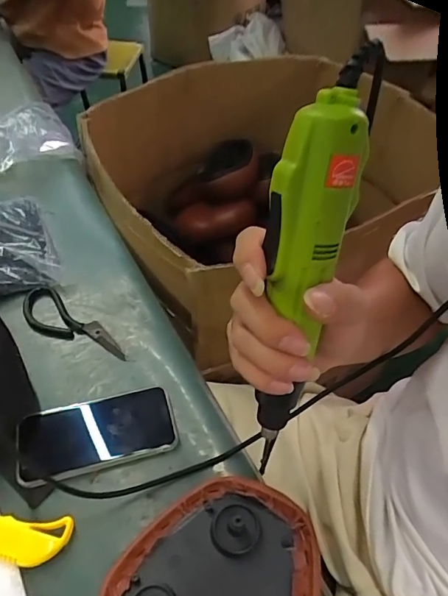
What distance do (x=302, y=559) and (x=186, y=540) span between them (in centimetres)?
10.2

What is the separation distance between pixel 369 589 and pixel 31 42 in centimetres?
164.5

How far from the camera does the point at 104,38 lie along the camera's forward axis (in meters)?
1.522

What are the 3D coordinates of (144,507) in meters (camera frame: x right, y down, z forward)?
(-0.080, 0.210, 0.441)

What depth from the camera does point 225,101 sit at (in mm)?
1056

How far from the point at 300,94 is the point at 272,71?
0.122m

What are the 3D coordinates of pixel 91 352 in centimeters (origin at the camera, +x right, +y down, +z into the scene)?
(-16.7, 6.8, 55.4)

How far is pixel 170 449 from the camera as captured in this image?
476mm

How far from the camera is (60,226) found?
0.702m

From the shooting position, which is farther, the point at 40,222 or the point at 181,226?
the point at 181,226

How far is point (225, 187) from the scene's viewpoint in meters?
0.962

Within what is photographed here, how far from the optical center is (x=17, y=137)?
0.815 m

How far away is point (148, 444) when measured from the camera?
46.8 centimetres

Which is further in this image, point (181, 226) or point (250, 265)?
point (181, 226)

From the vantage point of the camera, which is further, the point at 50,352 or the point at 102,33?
the point at 102,33

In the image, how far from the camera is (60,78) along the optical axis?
141.8cm

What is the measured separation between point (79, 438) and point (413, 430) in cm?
34.9

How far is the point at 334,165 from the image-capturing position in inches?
9.54

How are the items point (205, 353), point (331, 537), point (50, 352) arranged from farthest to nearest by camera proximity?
point (205, 353) → point (50, 352) → point (331, 537)

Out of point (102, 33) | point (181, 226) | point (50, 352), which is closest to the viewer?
point (50, 352)

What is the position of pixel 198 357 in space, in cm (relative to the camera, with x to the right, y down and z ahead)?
(-3.9, 9.2, 67.9)

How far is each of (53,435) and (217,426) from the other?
17.8 centimetres

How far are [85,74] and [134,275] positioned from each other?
3.736 feet
